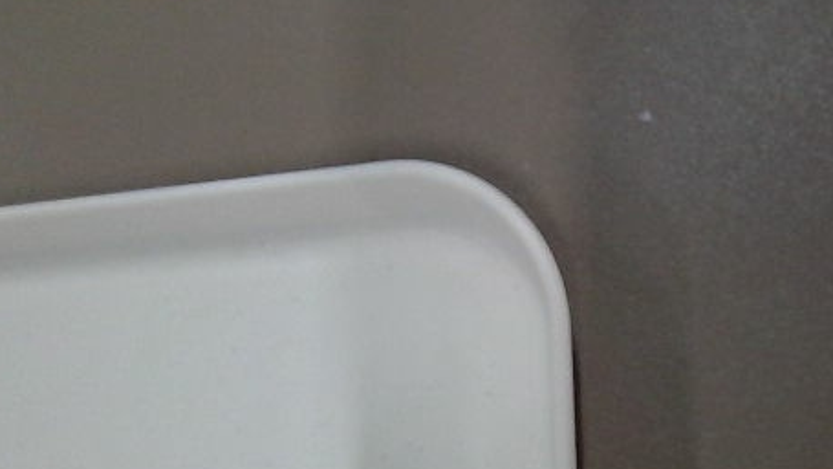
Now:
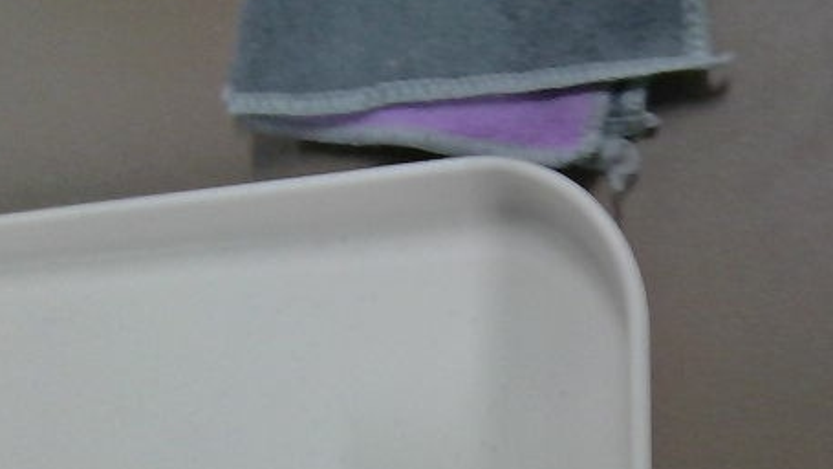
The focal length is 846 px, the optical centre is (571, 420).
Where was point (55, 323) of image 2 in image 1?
out of view
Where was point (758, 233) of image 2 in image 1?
out of view
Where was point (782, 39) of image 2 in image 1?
out of view
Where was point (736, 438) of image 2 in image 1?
out of view
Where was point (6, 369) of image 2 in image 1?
out of view
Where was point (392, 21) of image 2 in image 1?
out of view
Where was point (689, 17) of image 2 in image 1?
out of view
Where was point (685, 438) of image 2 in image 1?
out of view
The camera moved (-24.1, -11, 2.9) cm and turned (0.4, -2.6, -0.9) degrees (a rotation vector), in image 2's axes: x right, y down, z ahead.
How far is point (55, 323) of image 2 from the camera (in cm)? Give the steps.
Same point in image 1: out of view, so can't triangulate
Depth ≈ 23.0 cm
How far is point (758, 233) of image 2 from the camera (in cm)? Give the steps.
Same point in image 1: out of view, so can't triangulate
Depth ≈ 20.9 cm
